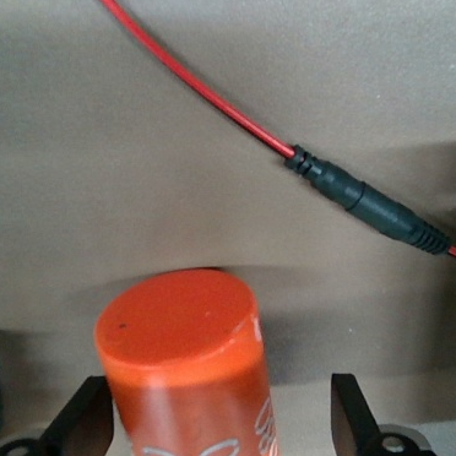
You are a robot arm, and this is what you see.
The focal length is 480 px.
Say the move that gets the fingers lined up with the orange cylinder @ (179,340). Give it in cm.
Answer: left: 1, up: 3
